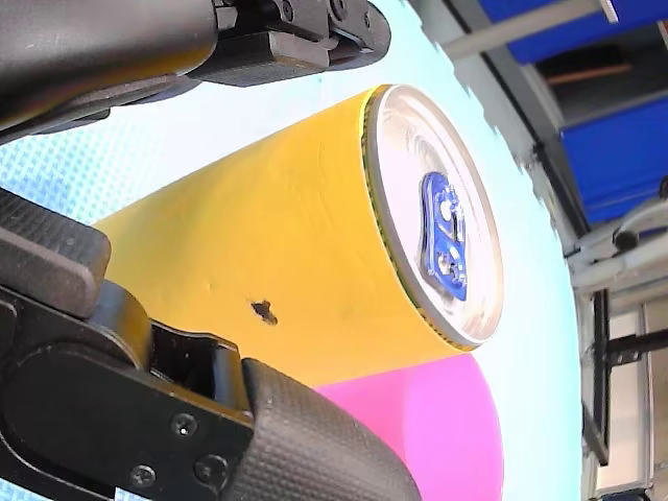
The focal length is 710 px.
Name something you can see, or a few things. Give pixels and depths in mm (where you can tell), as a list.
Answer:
- cup (418, 419)
- can (293, 240): 117 mm

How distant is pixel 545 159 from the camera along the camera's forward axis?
3.050 metres

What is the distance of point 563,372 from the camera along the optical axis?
637 mm

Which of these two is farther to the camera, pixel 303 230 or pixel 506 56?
pixel 506 56

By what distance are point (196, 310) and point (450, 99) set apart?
0.471m

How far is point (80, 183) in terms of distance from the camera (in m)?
0.231

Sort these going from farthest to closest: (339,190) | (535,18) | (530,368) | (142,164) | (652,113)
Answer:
(652,113) > (535,18) > (530,368) > (142,164) > (339,190)

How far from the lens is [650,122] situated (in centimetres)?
282.4

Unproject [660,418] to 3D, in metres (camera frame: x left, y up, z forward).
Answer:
(-1.669, -0.586, 2.645)

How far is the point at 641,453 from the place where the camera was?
2600 mm

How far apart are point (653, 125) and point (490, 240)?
10.750ft

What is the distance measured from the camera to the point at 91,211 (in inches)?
9.15

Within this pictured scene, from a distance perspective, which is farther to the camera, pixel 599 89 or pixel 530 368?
pixel 599 89

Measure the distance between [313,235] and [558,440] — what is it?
0.557 meters

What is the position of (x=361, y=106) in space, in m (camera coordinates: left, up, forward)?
(-0.013, 0.030, 0.115)

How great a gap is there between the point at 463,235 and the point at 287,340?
39 mm

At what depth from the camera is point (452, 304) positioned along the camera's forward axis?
11.7 centimetres

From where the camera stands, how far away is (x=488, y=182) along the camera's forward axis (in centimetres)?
57.0
